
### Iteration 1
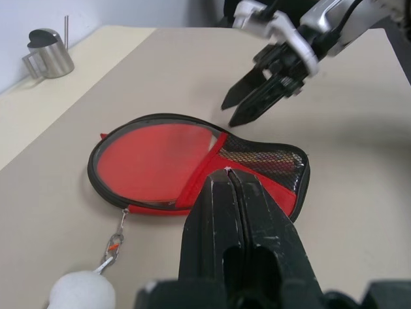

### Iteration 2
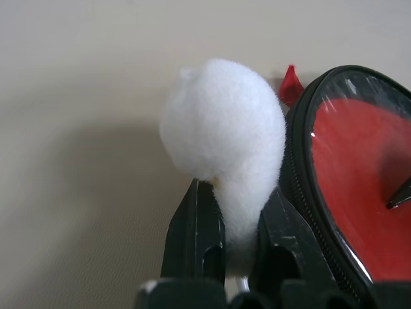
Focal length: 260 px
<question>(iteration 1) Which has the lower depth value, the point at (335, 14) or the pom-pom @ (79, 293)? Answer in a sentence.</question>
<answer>The pom-pom @ (79, 293) is nearer.</answer>
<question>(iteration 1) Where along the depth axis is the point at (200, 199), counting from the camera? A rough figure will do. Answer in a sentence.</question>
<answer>The camera is 8 centimetres from the point at (200, 199).</answer>
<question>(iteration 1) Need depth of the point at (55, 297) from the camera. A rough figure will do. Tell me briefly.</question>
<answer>Maybe 21 centimetres.</answer>
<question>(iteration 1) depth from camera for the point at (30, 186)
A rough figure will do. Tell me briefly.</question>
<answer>About 34 centimetres from the camera.</answer>
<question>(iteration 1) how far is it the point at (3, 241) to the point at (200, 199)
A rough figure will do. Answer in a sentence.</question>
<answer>It's about 32 centimetres.</answer>
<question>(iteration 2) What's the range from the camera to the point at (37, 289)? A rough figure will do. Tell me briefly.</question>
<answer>8 centimetres or so.</answer>
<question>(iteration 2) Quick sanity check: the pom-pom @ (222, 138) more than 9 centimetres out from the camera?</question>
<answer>No.</answer>
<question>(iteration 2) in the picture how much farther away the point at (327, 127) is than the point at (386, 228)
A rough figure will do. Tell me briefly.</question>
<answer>2 centimetres behind.</answer>
